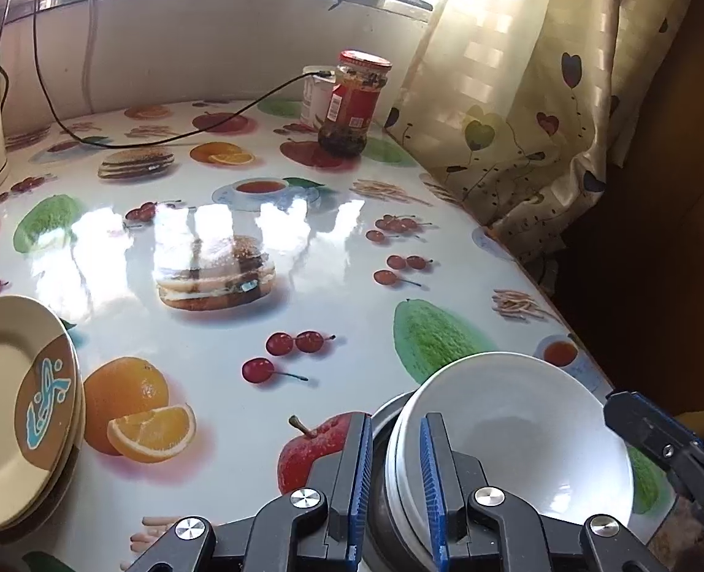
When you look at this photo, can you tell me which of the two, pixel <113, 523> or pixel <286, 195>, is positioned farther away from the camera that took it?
pixel <286, 195>
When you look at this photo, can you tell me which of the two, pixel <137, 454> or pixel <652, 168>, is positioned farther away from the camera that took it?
pixel <652, 168>
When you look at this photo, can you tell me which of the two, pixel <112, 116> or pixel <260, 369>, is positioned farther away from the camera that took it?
pixel <112, 116>
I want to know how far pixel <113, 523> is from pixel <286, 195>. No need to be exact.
roughly 0.33 metres
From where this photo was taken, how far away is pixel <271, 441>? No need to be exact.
roughly 0.20 metres
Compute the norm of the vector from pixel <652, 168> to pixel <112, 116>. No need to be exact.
roughly 1.15 metres
